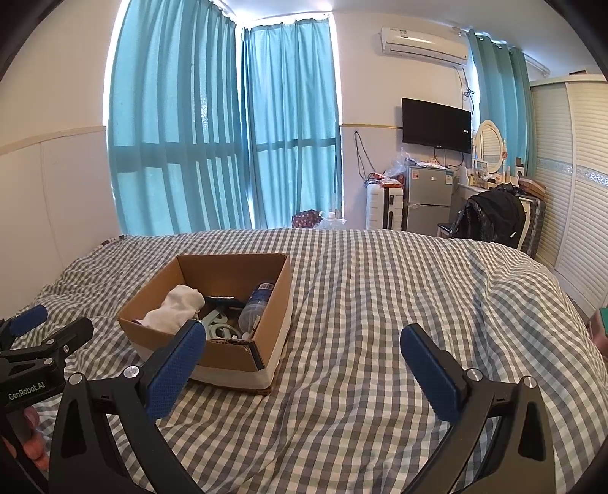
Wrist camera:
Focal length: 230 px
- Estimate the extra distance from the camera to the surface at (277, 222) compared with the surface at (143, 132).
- The gap is 5.3 feet.
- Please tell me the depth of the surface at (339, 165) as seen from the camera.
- Close to 6.9 feet.
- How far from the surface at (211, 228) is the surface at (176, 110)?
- Approximately 2.9 feet.
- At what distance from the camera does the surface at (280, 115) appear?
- It's about 6.6 feet away.
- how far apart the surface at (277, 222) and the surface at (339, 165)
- Best guess: 2.9 feet.
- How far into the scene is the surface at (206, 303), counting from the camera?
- Its depth is about 1.2 feet.
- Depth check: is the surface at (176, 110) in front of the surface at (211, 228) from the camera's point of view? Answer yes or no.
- yes
